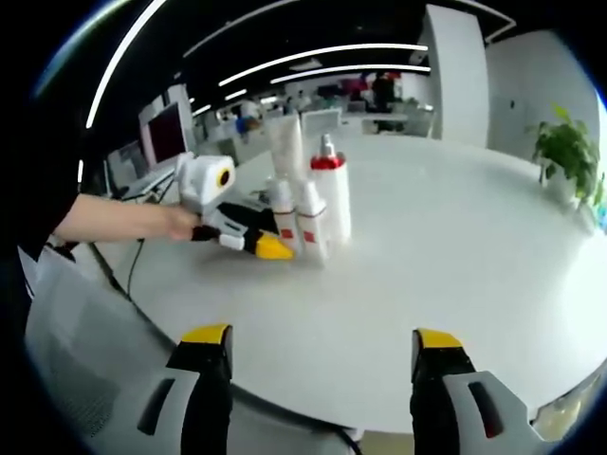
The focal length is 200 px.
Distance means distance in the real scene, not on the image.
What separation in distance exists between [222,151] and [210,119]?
1.790 meters

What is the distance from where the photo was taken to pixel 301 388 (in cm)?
14.5

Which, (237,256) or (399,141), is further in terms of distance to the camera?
(399,141)

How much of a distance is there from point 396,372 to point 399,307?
7.4 centimetres

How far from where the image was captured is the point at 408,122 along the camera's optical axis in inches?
71.15

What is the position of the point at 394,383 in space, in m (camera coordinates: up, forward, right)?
(-0.130, 0.134, 0.069)

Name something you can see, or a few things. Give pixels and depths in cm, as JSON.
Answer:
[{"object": "tube", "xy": [287, 151], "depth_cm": 22.3}]

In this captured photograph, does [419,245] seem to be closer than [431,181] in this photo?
Yes

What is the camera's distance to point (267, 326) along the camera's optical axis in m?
0.204

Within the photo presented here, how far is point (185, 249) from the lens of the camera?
0.352 m

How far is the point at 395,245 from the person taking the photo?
0.900 ft

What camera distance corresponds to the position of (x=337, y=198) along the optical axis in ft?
0.779

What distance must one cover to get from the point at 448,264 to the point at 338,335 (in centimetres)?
17.3

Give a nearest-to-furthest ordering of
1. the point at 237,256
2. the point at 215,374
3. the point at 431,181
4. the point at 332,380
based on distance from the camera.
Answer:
the point at 215,374, the point at 332,380, the point at 237,256, the point at 431,181

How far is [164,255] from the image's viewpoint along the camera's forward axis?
0.349 meters

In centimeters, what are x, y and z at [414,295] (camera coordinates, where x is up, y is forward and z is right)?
(-6.6, 20.5, 11.4)

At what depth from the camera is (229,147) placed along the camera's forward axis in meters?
2.951
